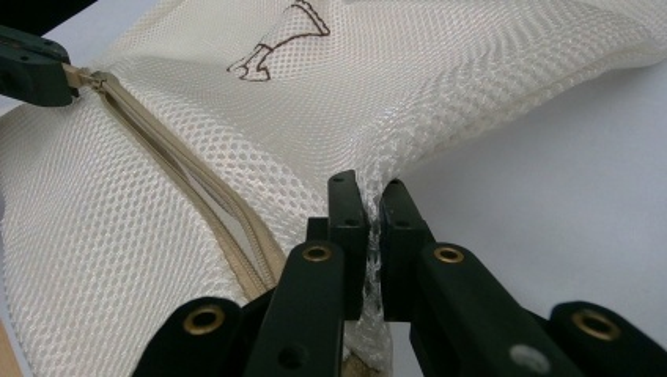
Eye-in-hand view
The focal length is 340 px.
Question: How far off is the surface at (480, 173) from whoever took this picture? Give it in centimeters.
Answer: 17.4

Question: How far off is the surface at (84, 264) from whoever took this picture? Give it in centimeters.
Answer: 15.7

Question: How far off is the surface at (630, 225) from whoever took this picture? Give it in centimeters.
Answer: 14.7

Question: How far off is the surface at (312, 142) from whoever took this picture? Give it in centimeters.
Answer: 19.3

Question: How far off is the surface at (565, 99) from whoever took this picture? Give it in centimeters.
Answer: 18.7

Question: How far off is the surface at (70, 165) from whoever took this picture? Give it in centimeters.
Answer: 18.4

Question: How far from the surface at (312, 142) is the surface at (630, 225)? Give it in centimeters.
Answer: 15.4

Question: What's the camera's distance to the surface at (233, 208)? Give it in centimeters.
Answer: 12.2

